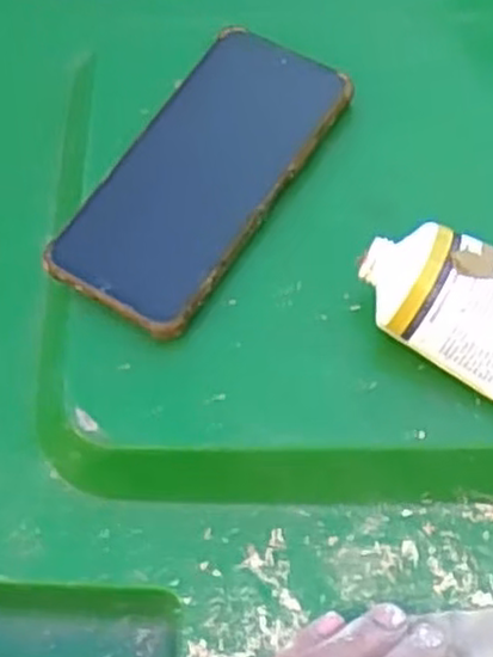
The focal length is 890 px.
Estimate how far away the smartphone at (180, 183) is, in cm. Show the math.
Edge pixels: (290, 49), (103, 305)
True span across the line of sight ~ 15.3 cm
Span in pixels = sqrt((290 - 103)**2 + (305 - 49)**2) = 317 px
Distance = focal length * true span / span in pixels = 890 * 15.3 / 317 = 43.0 cm
